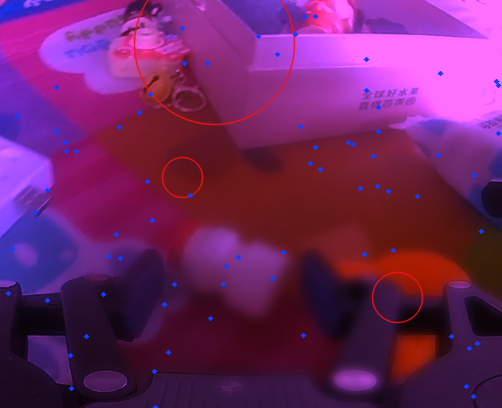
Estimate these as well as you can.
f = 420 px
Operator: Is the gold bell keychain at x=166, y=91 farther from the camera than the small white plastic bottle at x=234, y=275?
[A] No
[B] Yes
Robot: [B] Yes
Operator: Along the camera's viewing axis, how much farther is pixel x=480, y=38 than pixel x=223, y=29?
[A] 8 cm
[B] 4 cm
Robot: [B] 4 cm
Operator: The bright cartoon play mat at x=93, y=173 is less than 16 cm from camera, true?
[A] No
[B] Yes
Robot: [A] No
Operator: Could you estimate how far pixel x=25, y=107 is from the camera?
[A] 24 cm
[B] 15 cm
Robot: [A] 24 cm
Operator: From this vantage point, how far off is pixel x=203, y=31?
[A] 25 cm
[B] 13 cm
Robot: [A] 25 cm
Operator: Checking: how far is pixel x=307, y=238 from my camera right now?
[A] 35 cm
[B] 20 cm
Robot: [B] 20 cm
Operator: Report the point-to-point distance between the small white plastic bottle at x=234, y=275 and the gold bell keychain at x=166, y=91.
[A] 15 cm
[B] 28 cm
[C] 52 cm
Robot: [A] 15 cm
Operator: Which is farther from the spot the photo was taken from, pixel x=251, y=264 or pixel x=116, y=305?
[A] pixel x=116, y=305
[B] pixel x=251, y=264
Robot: [B] pixel x=251, y=264
